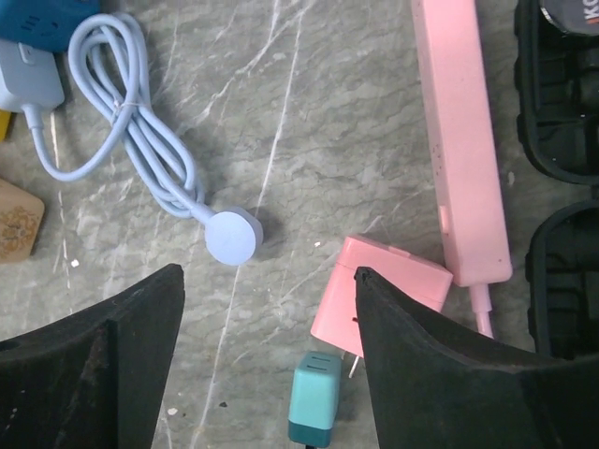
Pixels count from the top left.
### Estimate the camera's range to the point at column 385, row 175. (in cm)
27.4 centimeters or so.

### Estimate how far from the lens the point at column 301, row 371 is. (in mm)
It's roughly 246 millimeters from the lens.

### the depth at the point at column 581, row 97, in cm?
Roughly 23.1 centimeters.

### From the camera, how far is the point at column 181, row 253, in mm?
It's roughly 305 millimeters from the lens.

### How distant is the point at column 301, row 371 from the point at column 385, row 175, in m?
It comes to 0.137 meters.

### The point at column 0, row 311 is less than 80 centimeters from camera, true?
yes

